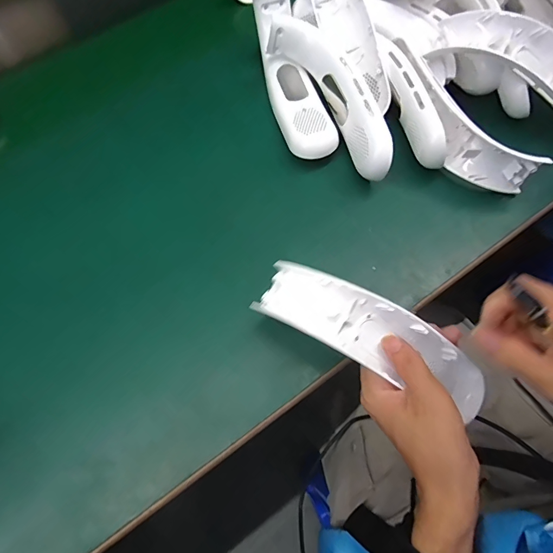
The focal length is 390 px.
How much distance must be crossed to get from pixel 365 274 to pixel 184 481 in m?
0.227

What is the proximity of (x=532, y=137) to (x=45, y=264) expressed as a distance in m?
0.579

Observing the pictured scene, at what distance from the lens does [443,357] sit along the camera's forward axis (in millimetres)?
312

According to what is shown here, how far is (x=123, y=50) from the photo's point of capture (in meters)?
0.536

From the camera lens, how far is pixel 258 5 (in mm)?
427

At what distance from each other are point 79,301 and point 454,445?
44.7 cm

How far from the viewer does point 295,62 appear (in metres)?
0.428

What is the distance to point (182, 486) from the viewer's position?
0.948ft

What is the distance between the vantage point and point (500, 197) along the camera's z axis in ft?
1.231

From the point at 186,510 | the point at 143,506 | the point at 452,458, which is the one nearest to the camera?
the point at 452,458

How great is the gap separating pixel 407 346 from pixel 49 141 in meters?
0.506

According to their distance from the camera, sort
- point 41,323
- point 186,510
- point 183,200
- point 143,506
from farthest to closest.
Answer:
point 186,510, point 183,200, point 41,323, point 143,506

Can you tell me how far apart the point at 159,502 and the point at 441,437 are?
0.684 ft

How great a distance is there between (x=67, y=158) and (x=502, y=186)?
20.54 inches

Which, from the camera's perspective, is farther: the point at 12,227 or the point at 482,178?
the point at 12,227

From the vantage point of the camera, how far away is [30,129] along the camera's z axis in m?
0.495

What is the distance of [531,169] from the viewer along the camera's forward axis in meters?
0.347

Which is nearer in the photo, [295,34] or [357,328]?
[357,328]

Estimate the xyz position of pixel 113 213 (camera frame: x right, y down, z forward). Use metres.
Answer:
(-0.231, -0.089, 0.548)

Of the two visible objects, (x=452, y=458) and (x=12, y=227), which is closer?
(x=452, y=458)

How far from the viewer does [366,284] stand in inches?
13.82

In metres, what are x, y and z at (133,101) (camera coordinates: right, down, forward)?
(-0.203, -0.247, 0.547)

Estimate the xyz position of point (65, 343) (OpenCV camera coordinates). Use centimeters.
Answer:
(-25.1, 8.0, 46.1)
